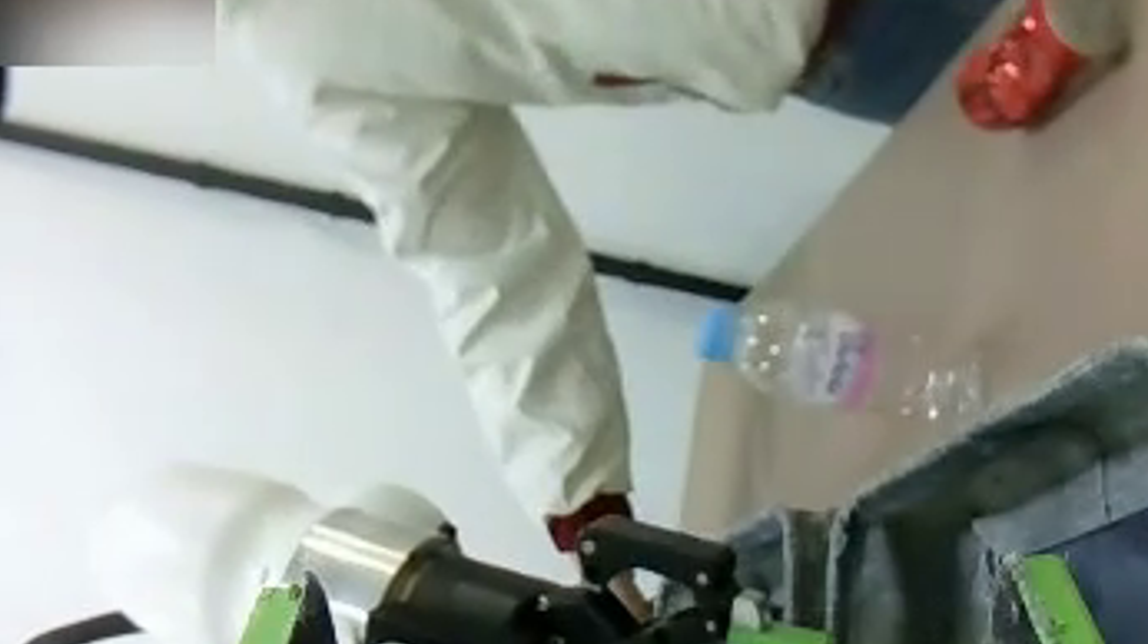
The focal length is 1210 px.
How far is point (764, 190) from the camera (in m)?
2.011
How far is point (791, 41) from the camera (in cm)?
90.7
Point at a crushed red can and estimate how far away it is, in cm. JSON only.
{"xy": [1066, 38], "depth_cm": 58.4}
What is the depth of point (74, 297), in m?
1.736
